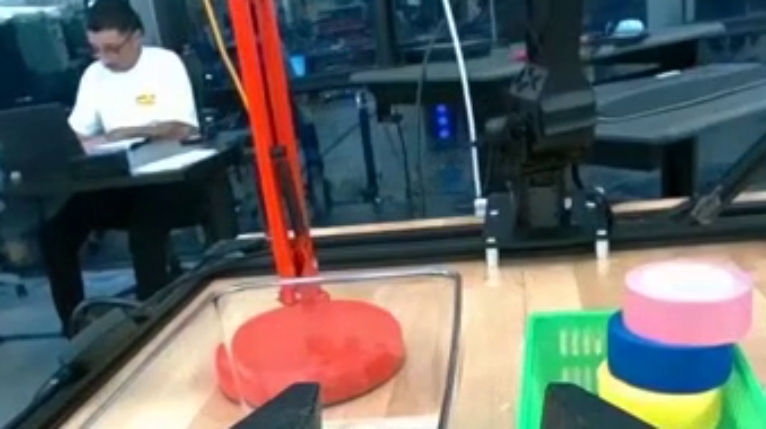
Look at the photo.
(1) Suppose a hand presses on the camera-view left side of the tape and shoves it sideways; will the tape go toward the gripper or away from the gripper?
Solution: away from the gripper
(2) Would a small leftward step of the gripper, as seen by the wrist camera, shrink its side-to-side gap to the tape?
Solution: no
